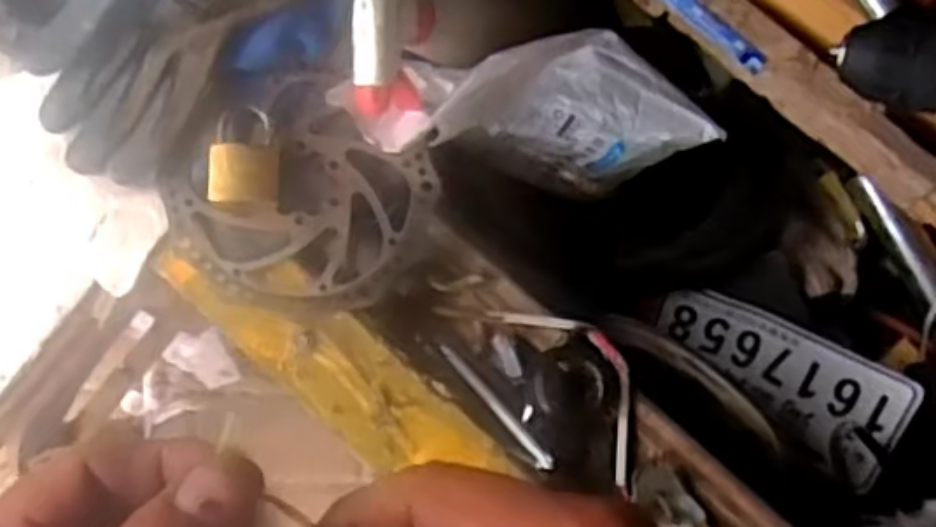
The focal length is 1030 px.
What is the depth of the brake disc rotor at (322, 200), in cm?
57.3
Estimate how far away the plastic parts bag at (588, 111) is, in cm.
67.3
